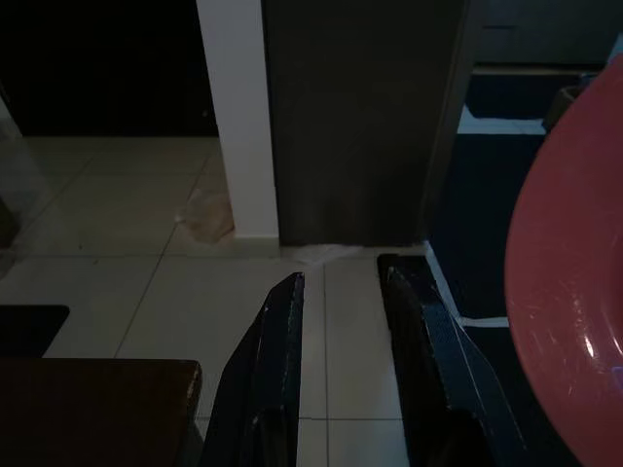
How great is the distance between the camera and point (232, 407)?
0.225 feet

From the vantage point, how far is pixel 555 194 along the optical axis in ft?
0.610

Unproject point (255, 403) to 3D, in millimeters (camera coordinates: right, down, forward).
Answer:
(-10, 29, 67)

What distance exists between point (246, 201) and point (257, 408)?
112.3cm

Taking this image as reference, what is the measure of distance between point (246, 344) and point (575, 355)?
16.6 cm

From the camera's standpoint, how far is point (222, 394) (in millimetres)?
73

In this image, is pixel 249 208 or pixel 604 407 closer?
pixel 604 407

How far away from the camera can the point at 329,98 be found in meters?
0.988

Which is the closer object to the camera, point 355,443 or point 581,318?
point 581,318

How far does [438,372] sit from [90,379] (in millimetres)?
211

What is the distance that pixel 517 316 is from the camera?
0.622 feet

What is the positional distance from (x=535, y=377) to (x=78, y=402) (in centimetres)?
22.3

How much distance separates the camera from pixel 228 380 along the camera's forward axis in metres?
0.075

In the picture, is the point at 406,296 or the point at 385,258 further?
the point at 385,258

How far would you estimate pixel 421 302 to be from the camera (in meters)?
0.084

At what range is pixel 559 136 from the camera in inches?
7.17

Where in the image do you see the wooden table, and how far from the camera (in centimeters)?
[89, 413], 20.0 centimeters

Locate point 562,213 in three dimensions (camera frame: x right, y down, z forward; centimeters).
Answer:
(11.4, -0.8, 18.6)
